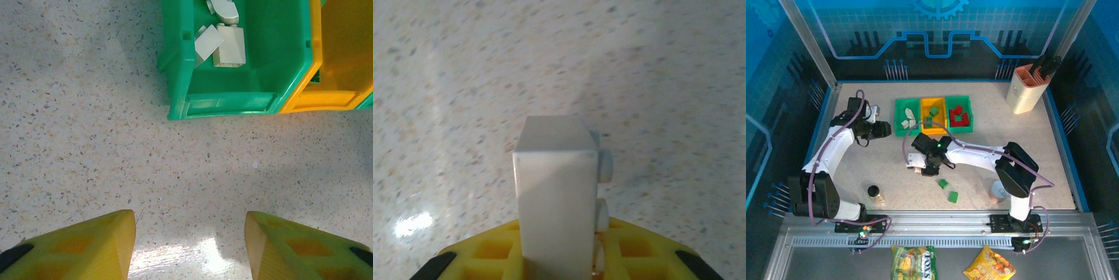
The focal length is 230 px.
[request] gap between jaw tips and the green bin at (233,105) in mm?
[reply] Roughly 147 mm
